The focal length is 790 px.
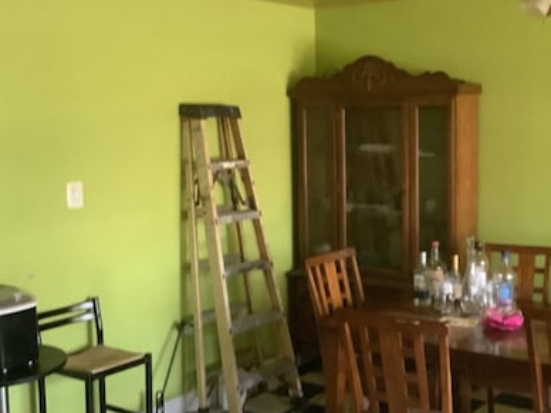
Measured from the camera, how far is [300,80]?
4604 millimetres

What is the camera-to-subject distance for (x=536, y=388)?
8.57 ft

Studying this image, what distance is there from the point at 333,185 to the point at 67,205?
157 centimetres

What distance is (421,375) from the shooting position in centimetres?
255

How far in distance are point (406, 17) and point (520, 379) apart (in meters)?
2.31

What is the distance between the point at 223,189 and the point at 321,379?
49.1 inches

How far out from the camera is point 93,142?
3.63 metres

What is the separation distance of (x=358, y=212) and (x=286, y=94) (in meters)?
0.82

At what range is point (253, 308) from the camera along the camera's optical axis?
14.6ft

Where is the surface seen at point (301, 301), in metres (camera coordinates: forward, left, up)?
(4.64, -0.16, -0.56)

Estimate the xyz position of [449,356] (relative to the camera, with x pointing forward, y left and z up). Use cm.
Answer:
(269, -60, -52)

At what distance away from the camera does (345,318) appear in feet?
8.79

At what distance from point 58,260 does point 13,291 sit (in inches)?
20.5

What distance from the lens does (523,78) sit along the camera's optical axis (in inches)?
160

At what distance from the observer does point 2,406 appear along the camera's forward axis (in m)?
2.91

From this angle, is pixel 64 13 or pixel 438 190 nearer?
pixel 64 13

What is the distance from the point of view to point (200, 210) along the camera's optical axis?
13.2ft

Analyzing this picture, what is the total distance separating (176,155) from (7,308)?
138 cm

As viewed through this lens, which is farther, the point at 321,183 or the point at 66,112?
the point at 321,183

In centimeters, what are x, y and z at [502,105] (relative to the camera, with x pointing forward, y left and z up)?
(415, -120, 54)

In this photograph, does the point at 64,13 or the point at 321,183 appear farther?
the point at 321,183
